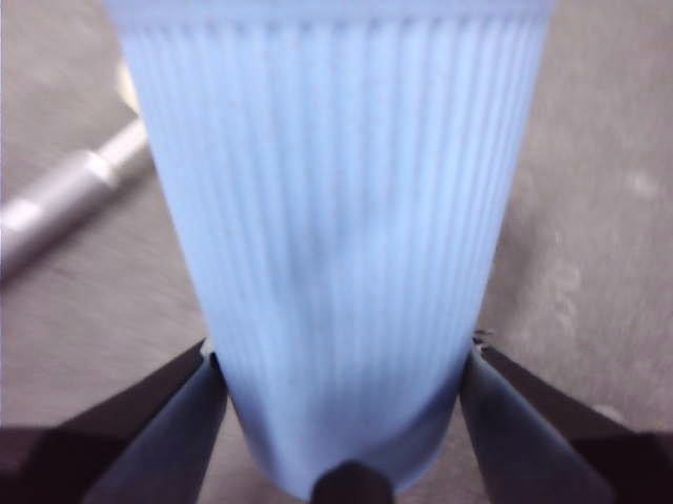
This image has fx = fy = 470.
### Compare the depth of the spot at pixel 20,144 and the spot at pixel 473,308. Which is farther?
Probably the spot at pixel 20,144.

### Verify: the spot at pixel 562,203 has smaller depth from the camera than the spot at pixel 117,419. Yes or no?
no

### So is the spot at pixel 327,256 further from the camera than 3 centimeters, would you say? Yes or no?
yes

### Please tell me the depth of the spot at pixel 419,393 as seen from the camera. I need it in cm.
Somewhere near 9.7 centimeters.

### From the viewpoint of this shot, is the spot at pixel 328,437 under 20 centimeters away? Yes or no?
yes

